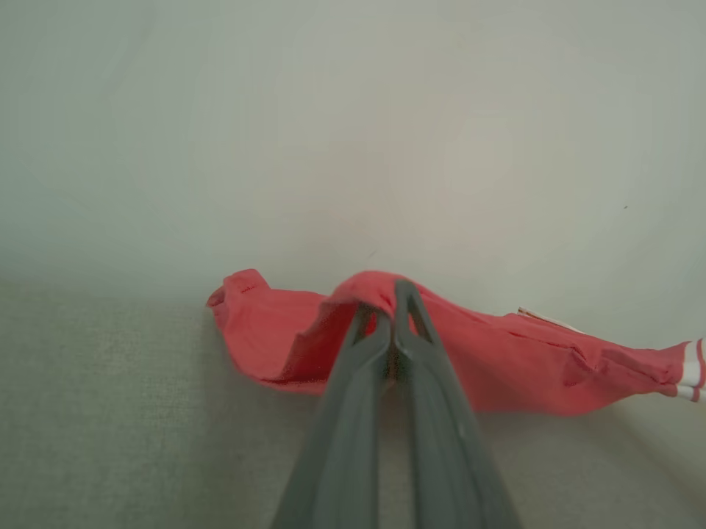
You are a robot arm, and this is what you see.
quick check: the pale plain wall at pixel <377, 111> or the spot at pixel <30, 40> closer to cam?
The spot at pixel <30, 40>.
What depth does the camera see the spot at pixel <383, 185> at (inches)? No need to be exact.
15 inches.
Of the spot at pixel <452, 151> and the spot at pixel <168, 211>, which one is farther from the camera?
The spot at pixel <452, 151>.
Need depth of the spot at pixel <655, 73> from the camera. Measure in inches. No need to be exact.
17 inches.
